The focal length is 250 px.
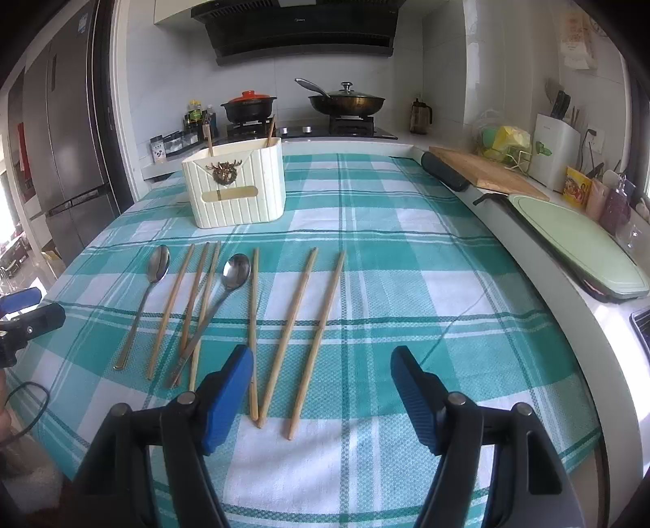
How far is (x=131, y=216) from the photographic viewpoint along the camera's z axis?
1.633 feet

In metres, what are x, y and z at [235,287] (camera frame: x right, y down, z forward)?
(-0.098, 0.007, 0.276)

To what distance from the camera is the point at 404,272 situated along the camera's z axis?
11.56 inches

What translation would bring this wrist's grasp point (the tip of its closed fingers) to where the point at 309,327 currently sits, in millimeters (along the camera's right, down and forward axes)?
(-12, 8, 107)

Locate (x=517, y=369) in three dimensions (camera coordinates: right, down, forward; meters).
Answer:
(0.191, 0.086, 0.175)

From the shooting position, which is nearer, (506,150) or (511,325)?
(511,325)

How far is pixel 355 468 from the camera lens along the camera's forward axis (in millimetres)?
134

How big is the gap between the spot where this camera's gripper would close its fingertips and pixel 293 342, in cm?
9.8

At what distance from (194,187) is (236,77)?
115.4cm

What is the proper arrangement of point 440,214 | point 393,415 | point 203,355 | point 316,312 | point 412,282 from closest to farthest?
point 393,415 < point 203,355 < point 316,312 < point 412,282 < point 440,214

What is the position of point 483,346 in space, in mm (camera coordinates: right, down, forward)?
(160, 65, 202)

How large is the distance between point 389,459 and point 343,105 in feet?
3.345

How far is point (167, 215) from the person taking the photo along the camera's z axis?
0.457 m

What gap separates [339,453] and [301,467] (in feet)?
0.093

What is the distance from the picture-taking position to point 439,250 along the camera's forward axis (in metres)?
0.329

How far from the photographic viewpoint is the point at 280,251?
336 millimetres

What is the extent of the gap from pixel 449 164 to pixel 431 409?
58.6 cm

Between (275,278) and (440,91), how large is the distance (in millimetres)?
1148

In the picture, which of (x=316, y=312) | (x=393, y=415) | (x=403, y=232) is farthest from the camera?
(x=403, y=232)

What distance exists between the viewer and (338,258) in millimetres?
318

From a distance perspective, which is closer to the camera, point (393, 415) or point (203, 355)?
point (393, 415)

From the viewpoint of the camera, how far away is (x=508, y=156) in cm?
57.3

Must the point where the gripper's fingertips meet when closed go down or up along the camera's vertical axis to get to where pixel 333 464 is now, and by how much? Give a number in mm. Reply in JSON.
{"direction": "down", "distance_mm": 89}

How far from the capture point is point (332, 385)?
18.8 cm

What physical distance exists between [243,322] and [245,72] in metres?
1.392

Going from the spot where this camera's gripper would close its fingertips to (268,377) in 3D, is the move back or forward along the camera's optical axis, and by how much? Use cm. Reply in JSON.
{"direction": "forward", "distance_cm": 6.5}

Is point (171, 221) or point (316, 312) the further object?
point (171, 221)
